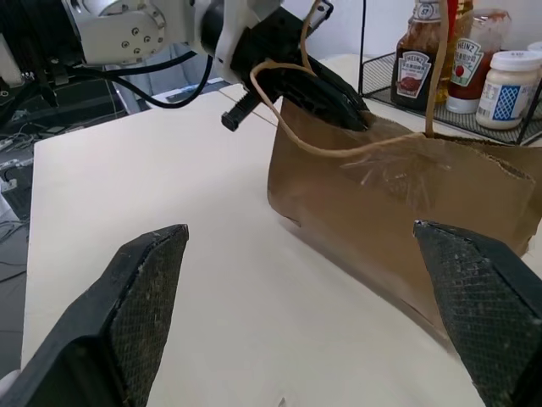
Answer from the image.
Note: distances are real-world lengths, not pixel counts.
Q1. Between the spot at pixel <37, 67> and the spot at pixel <158, 318>, what's the distance?
A1. 0.230 m.

Q2. Is the spot at pixel <278, 245> more distant from the camera than 0.2 m? Reply YES or NO.
A2. YES.

Q3. I'd like to know which is nearer the camera: the spot at pixel <37, 67> or the spot at pixel <158, 318>.
A3. The spot at pixel <158, 318>.

Q4. Guess how far the spot at pixel <473, 36> is from the lens.
A4. 0.470 m.

Q5. Report the depth value at the spot at pixel <37, 329>.
A5. 0.293 m.

Q6. please estimate depth for the spot at pixel <455, 70>
A6. 0.511 m.

Q7. Distance of the spot at pixel <159, 341> from the lens?
A7. 0.078 m.

